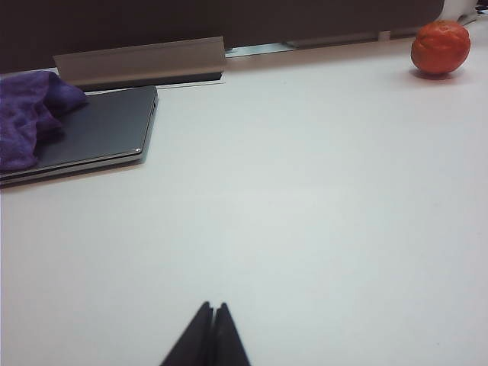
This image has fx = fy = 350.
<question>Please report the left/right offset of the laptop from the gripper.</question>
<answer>left: 19.0 centimeters</answer>
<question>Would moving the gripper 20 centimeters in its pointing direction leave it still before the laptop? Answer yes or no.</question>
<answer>yes</answer>
